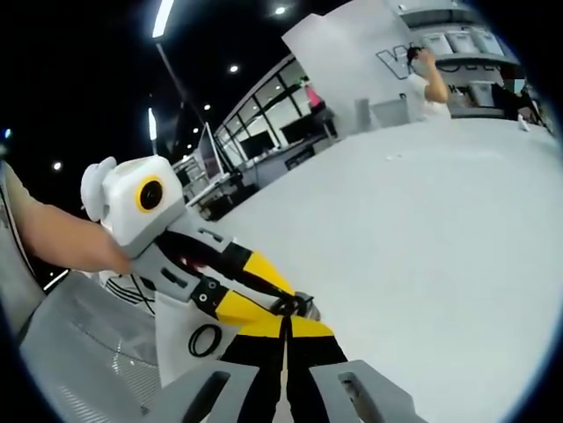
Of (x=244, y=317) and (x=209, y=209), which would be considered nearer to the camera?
(x=244, y=317)

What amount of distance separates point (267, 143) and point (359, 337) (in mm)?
2828

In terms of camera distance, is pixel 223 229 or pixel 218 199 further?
pixel 218 199

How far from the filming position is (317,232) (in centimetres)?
26.1

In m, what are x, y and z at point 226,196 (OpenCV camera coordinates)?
(-0.958, -0.447, 2.995)

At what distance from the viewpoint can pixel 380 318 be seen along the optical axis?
0.369 ft

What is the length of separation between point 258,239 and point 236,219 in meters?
0.198

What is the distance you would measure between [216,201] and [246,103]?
2450mm

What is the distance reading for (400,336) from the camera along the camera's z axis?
3.60 inches

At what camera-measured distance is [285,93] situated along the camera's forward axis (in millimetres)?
2945

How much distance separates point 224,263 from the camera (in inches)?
5.77

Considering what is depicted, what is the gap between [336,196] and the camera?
33.3 centimetres

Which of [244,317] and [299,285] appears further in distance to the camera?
[299,285]

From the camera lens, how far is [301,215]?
333 mm

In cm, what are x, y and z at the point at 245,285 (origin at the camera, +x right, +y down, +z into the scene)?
(-3.3, 5.3, 15.3)

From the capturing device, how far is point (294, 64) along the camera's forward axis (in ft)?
7.823

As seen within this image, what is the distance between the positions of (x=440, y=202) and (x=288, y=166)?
6.442 feet

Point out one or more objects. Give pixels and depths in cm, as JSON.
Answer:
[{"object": "held wheel", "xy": [306, 306], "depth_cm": 13.4}]
